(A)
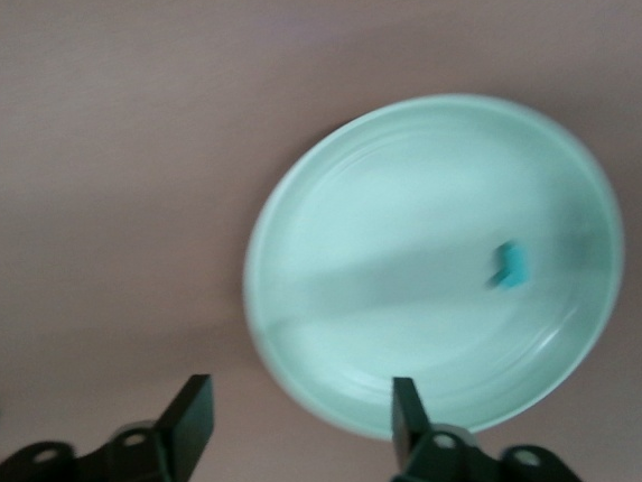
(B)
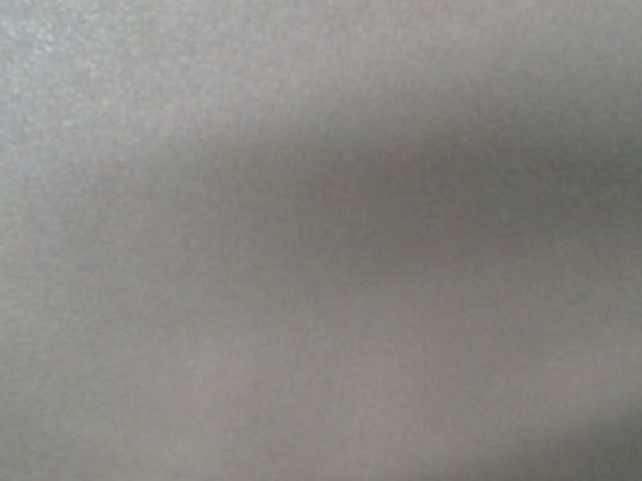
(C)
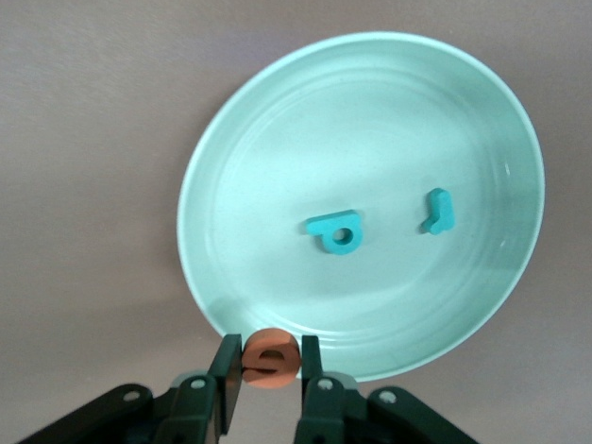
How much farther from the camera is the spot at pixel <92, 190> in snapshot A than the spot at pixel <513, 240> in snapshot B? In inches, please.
4 in
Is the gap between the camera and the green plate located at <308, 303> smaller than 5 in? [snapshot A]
No
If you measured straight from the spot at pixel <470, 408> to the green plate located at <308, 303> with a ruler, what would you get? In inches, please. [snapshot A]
~5 in
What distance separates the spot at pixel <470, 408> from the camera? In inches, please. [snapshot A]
~11 in
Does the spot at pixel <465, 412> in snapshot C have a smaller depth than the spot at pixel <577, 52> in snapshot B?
No
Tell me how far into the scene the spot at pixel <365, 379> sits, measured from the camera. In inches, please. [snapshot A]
~11 in
